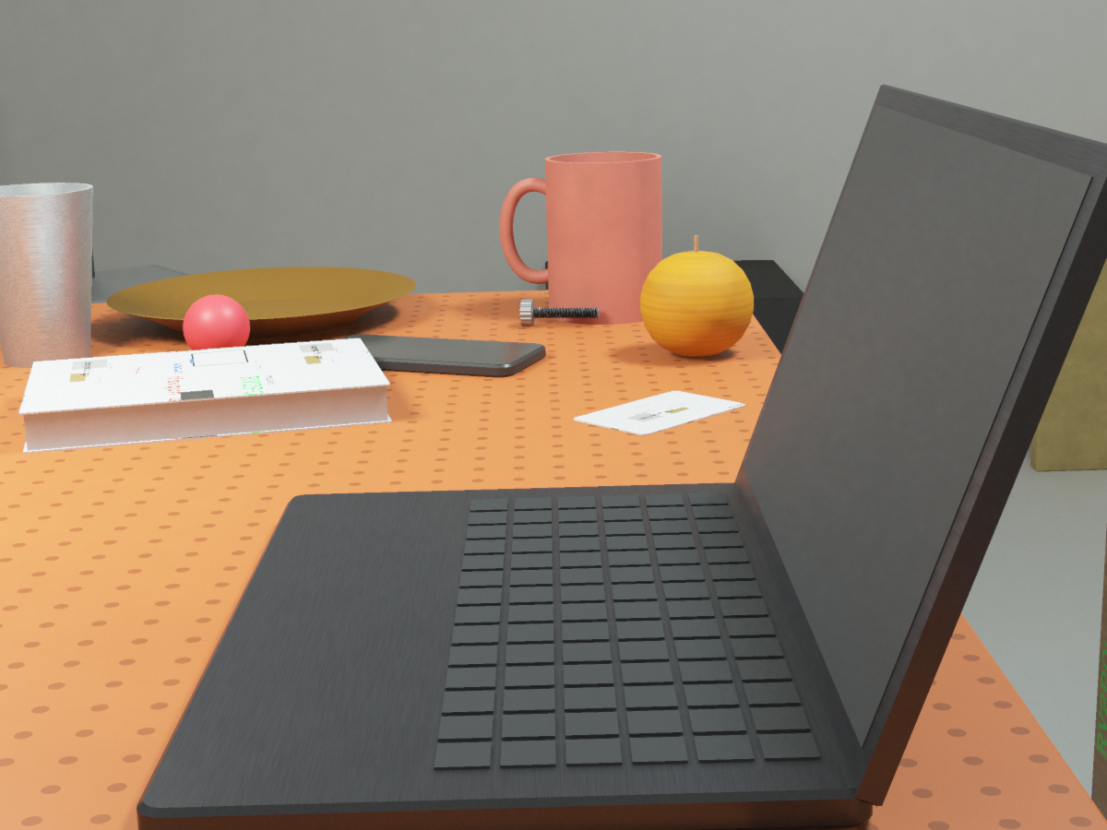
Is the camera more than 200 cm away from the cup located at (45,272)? no
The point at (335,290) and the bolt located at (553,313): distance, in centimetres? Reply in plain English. Between the point at (335,290) and the bolt located at (553,313), the distance is 20.8 cm.
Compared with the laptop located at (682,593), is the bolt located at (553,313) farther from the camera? yes
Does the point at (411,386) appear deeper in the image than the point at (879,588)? yes
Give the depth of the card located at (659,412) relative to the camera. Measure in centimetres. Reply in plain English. The camera sees the card located at (659,412) at a depth of 92.9 cm.
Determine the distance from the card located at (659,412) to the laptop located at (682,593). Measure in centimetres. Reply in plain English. Between the card located at (659,412) and the laptop located at (682,593), the distance is 32.1 cm.
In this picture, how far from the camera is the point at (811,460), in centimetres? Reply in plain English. The camera is separated from the point at (811,460) by 62.8 cm.
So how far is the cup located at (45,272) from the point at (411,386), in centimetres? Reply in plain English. The cup located at (45,272) and the point at (411,386) are 25.8 cm apart.
